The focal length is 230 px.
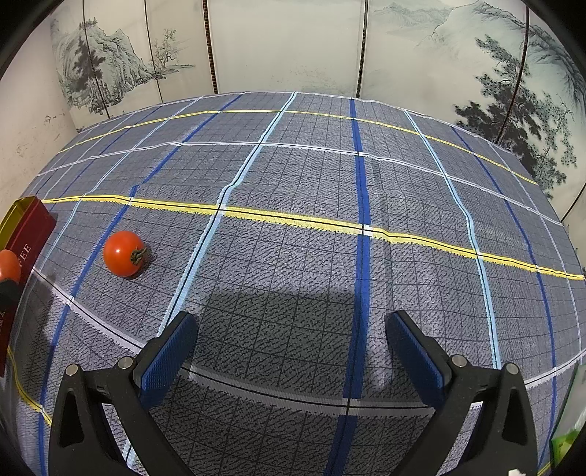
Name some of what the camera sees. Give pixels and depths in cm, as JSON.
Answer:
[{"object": "checked cloth", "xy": [311, 183], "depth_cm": 17.7}]

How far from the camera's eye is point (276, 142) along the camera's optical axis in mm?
220

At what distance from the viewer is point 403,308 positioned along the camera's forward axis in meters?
0.113

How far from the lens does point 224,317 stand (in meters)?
0.113

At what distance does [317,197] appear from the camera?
167 mm

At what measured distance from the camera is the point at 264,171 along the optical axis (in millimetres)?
188

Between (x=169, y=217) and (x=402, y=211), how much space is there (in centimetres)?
18.3

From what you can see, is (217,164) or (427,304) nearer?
(427,304)

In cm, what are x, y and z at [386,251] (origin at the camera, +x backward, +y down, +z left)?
(-13.6, 0.2, -6.2)

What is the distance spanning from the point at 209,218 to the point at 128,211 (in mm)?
92

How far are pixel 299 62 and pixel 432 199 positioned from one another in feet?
2.129

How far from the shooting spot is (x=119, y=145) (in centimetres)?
26.6

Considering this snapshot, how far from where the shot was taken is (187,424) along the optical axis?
7.7 cm

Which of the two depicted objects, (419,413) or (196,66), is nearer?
(419,413)

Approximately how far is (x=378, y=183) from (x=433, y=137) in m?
0.192

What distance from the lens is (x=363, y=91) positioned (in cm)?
55.9

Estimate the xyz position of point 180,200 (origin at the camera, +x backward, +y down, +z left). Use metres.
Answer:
(-0.168, -0.040, 0.092)
